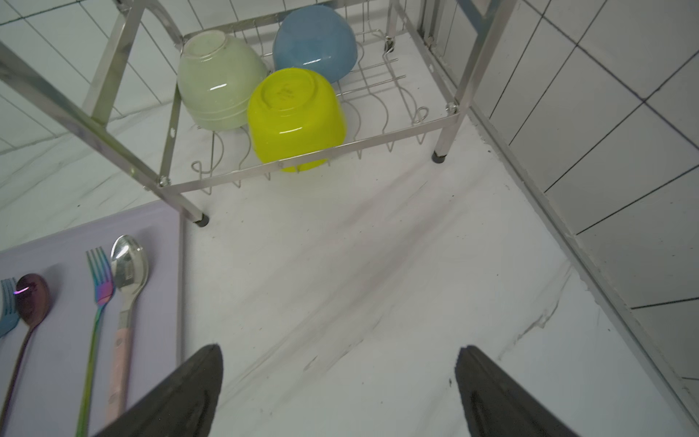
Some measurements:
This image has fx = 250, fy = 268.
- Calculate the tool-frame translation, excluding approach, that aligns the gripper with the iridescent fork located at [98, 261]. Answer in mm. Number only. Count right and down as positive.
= (-302, 90)
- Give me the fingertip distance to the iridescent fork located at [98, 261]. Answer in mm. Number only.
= 364
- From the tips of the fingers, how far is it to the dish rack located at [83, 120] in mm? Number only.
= 228
